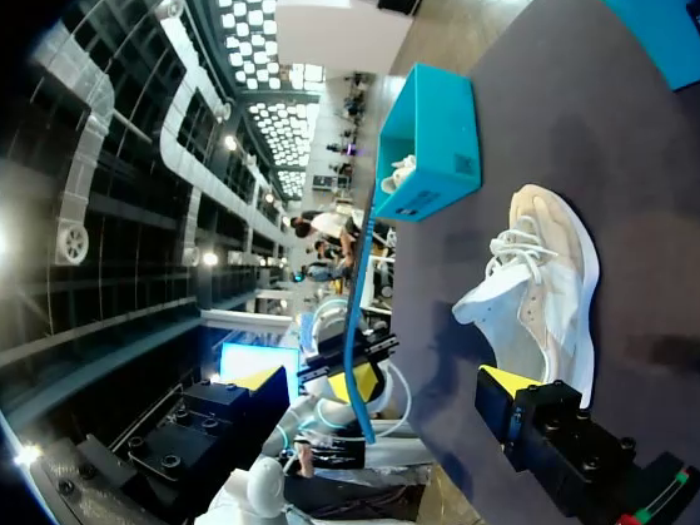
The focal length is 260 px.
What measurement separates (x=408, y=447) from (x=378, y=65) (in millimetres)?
6666

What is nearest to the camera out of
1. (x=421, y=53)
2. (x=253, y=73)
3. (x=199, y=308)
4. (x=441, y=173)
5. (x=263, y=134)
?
(x=441, y=173)

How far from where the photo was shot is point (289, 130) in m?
7.136

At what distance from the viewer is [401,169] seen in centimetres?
63.1

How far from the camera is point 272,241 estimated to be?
26.903 ft

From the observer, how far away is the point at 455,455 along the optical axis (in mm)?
420

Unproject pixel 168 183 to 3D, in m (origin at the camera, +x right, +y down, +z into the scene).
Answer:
(-4.257, -1.837, 4.855)

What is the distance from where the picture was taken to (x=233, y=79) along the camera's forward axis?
5.558m

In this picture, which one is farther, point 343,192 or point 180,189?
point 343,192

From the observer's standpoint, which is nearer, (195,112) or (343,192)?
(195,112)

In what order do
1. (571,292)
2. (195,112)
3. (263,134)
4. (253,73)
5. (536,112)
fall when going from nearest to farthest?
(571,292) < (536,112) < (195,112) < (253,73) < (263,134)

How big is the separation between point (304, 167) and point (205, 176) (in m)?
3.032

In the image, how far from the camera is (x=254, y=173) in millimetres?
7804

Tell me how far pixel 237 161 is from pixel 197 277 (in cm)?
371.0

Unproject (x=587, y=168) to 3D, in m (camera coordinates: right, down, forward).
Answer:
(0.279, -0.120, 0.204)

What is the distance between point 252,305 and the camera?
7.562 meters

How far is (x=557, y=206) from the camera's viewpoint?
0.738ft

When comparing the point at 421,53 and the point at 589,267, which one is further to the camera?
the point at 421,53

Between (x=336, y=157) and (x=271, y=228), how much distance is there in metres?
3.018

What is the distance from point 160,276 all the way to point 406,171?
6.442 m

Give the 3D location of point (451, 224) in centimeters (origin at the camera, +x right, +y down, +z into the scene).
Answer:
(23.2, -8.9, 57.3)

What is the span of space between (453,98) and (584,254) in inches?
17.21

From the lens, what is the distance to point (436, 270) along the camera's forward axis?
639 mm
